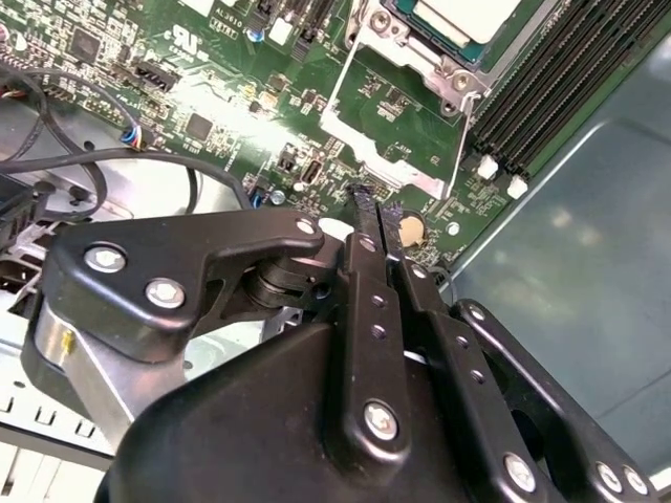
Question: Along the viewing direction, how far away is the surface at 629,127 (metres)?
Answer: Around 0.184 m.

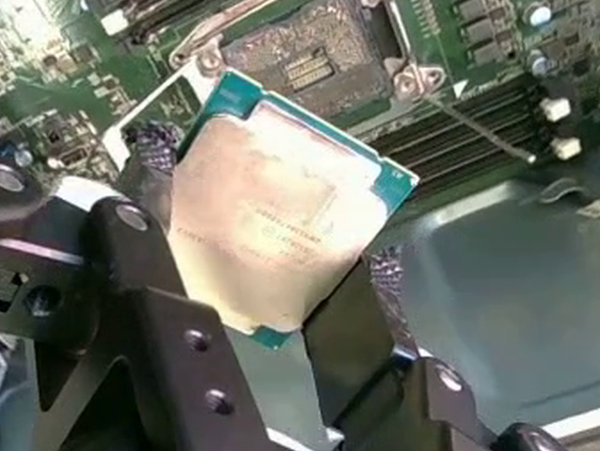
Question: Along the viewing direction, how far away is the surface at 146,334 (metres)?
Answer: Around 0.081 m.

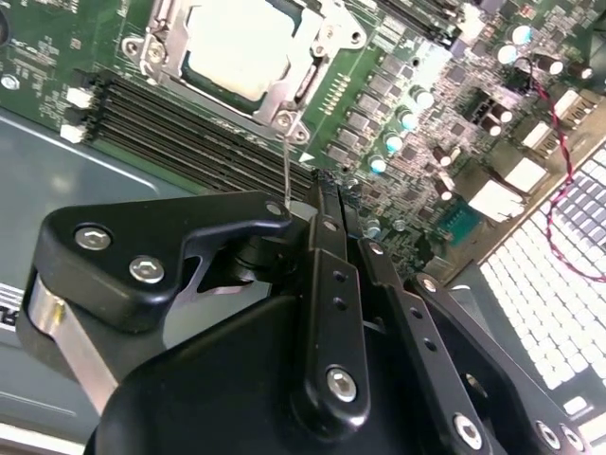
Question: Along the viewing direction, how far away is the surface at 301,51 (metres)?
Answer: Around 0.177 m.

